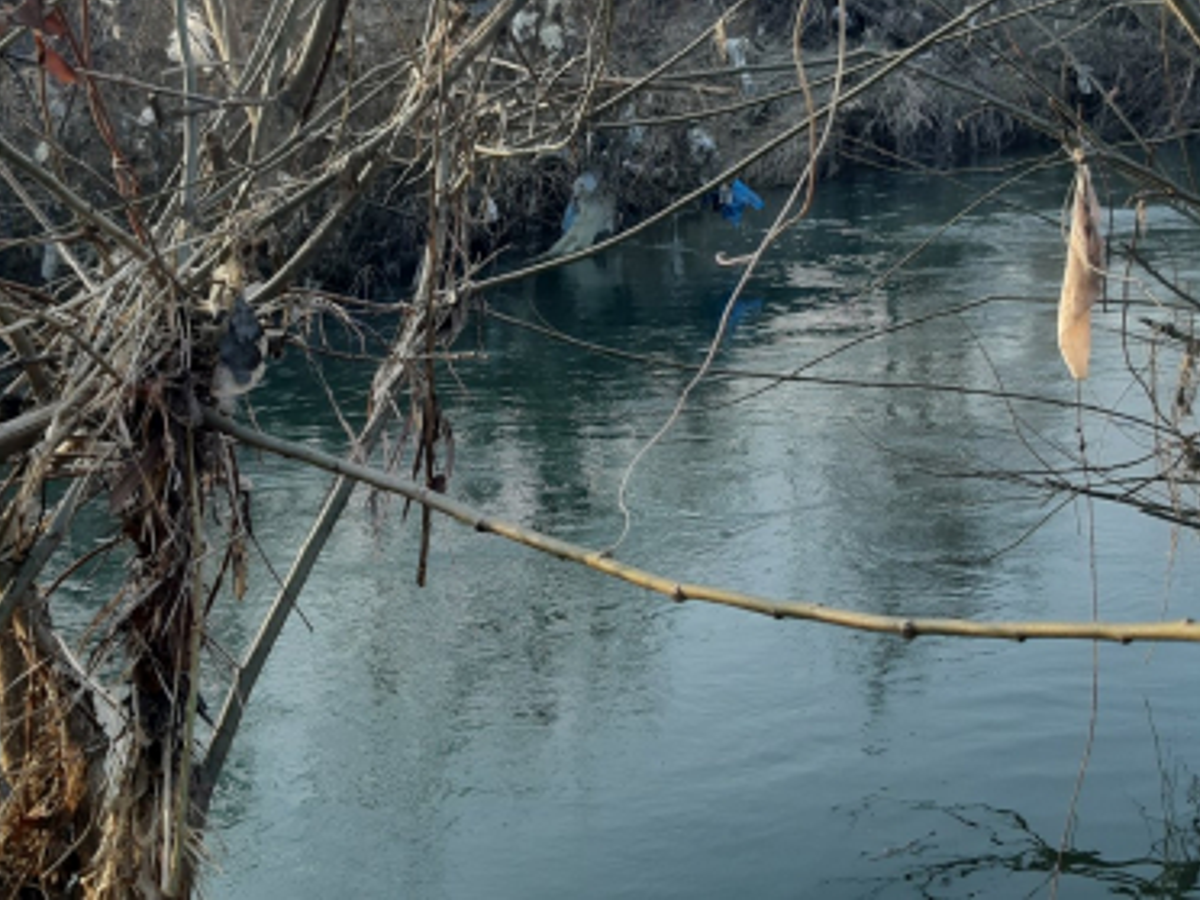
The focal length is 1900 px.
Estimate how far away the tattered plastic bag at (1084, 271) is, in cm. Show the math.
Opposite edges: (1090, 167), (1068, 373)
Actual size ~ 19.5 cm
Size in the image = sqrt((1090 - 1068)**2 + (373 - 167)**2) = 207 px
Depth = focal length * actual size / size in the image = 1900 * 19.5 / 207 = 179.0 cm
